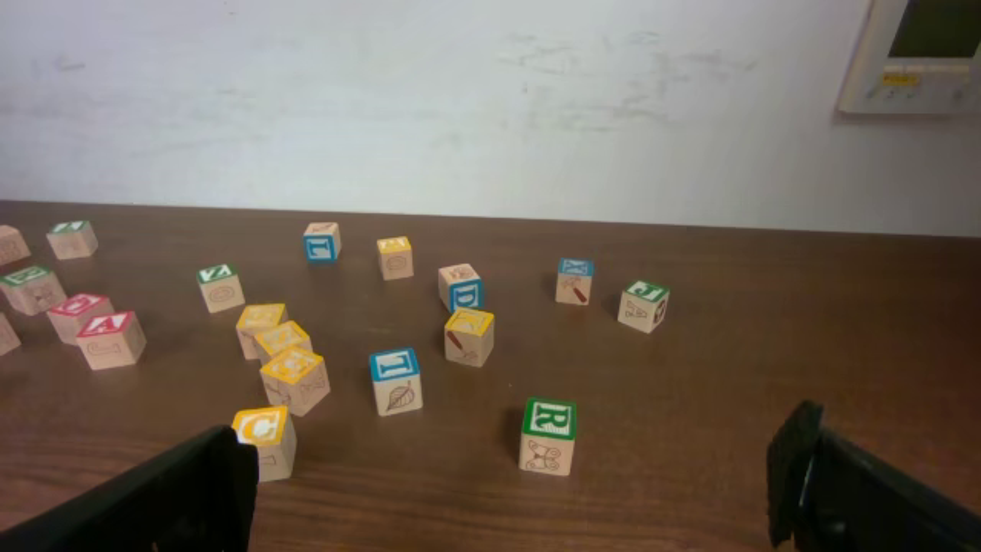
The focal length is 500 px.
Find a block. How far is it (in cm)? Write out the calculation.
Pixel: (549, 414)
Edge pixels: (543, 473), (553, 400)
Size in the image = √((553 - 543)² + (473 - 400)²) = 74 px
True size ≈ 4.2 cm
Distance = focal length × true size / size in the image = 500 × 4.2 / 74 = 28.4 cm
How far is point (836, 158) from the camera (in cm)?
58.1
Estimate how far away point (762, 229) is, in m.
0.628
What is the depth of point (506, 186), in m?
0.622
